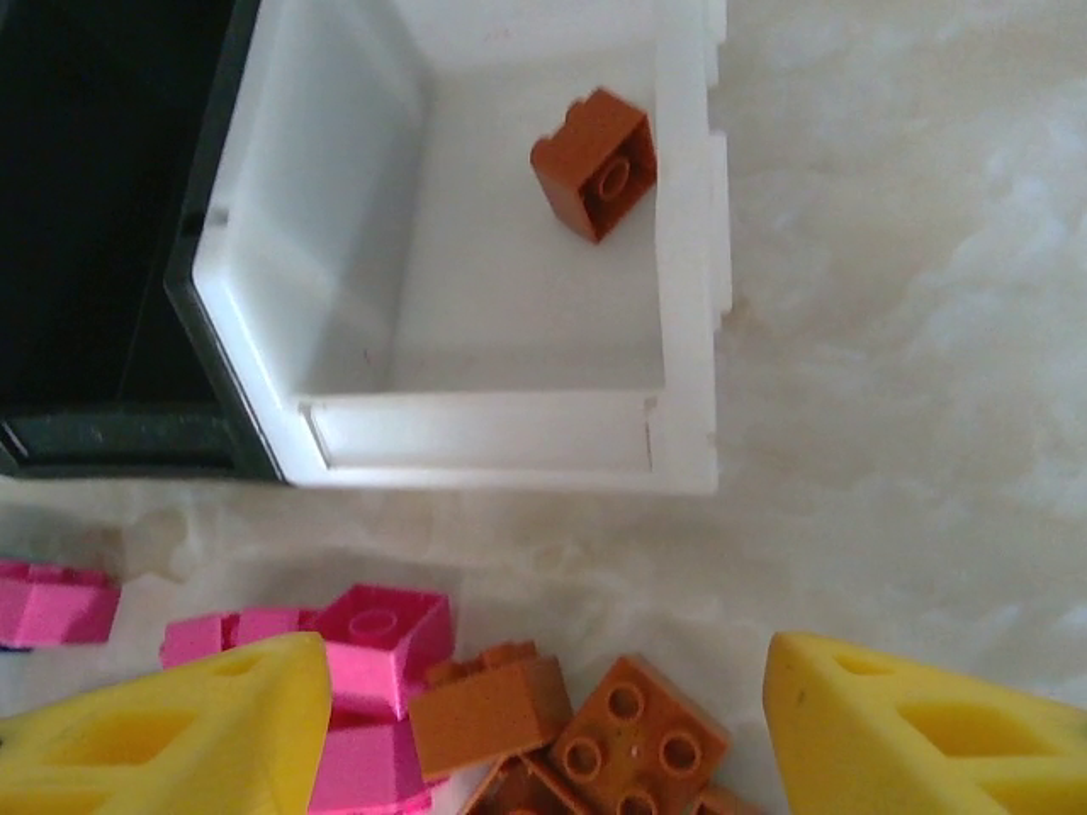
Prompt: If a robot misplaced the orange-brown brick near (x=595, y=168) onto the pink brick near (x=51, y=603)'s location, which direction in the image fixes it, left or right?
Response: right

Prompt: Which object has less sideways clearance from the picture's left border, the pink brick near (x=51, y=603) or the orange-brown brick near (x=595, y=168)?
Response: the pink brick

